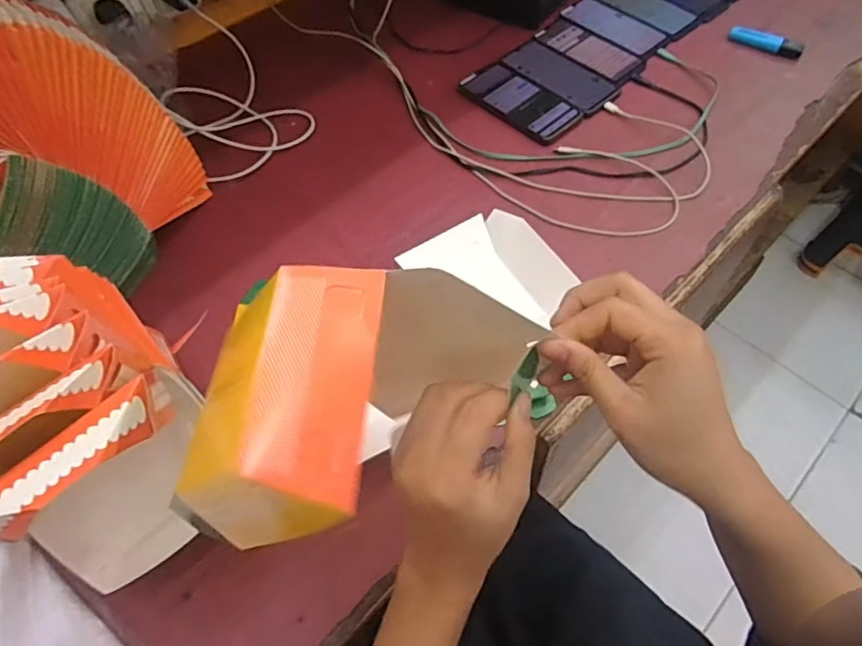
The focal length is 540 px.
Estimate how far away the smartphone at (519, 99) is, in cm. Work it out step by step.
Edge pixels: (475, 73), (566, 131)
Physical span across the view ≈ 14.9 cm
Span in the image = sqrt((566 - 475)^2 + (131 - 73)^2) = 108 px
Depth = focal length * physical span / span in the image = 540 * 14.9 / 108 = 74.5 cm
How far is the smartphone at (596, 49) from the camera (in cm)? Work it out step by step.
Edge pixels: (546, 29), (635, 74)
Physical span across the view ≈ 14.8 cm
Span in the image = sqrt((635 - 546)^2 + (74 - 29)^2) = 100 px
Depth = focal length * physical span / span in the image = 540 * 14.8 / 100 = 79.9 cm
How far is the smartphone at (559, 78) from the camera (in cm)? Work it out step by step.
Edge pixels: (515, 50), (604, 104)
Physical span across the view ≈ 14.9 cm
Span in the image = sqrt((604 - 515)^2 + (104 - 50)^2) = 104 px
Depth = focal length * physical span / span in the image = 540 * 14.9 / 104 = 77.4 cm
